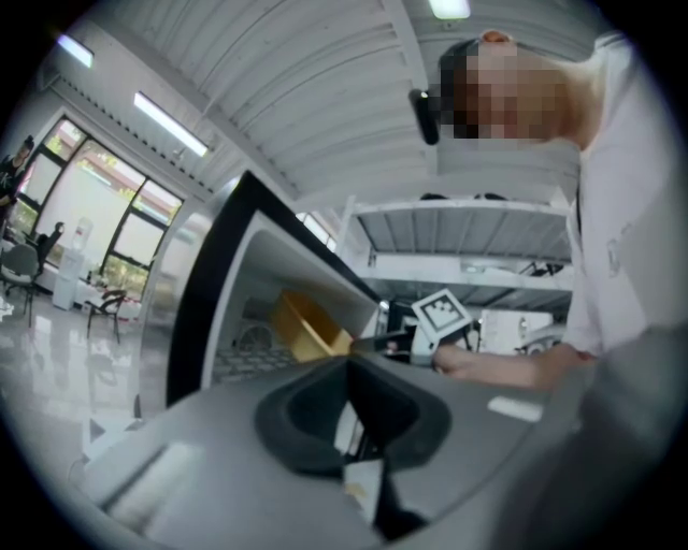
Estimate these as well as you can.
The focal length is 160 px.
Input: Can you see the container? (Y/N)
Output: Y.
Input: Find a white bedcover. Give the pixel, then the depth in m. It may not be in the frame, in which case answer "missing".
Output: missing
